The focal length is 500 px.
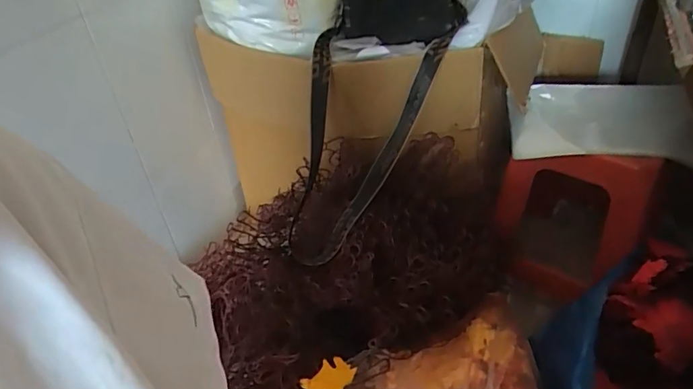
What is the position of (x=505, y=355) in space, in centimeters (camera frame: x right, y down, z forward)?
(26.2, 26.6, 82.0)

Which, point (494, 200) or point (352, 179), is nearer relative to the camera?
point (352, 179)

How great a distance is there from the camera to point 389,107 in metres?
0.98

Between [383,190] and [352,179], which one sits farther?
[383,190]

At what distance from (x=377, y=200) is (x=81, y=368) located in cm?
99.4

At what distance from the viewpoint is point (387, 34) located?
3.059 ft

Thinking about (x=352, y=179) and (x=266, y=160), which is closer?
(x=352, y=179)

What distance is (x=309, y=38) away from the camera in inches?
39.48

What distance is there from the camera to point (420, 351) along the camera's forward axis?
894 mm

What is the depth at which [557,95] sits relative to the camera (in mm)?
1101

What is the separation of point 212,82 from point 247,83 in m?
0.15

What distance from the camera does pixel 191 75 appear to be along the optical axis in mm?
1312

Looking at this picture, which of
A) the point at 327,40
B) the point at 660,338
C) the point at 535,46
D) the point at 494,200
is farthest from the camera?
the point at 494,200

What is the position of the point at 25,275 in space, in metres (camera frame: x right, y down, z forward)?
(-0.110, 0.028, 0.175)

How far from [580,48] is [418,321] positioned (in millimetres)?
901

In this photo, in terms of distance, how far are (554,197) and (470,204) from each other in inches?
14.38

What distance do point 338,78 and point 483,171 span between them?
414mm

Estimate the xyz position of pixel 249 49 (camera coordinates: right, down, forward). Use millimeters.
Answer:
(-204, -308, 1052)

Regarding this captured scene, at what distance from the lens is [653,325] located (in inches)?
32.58

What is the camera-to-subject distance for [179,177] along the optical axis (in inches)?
66.08

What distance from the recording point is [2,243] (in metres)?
0.17

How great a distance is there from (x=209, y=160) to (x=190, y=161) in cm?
9.5

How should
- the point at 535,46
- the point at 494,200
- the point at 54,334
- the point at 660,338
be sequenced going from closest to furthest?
1. the point at 54,334
2. the point at 660,338
3. the point at 535,46
4. the point at 494,200
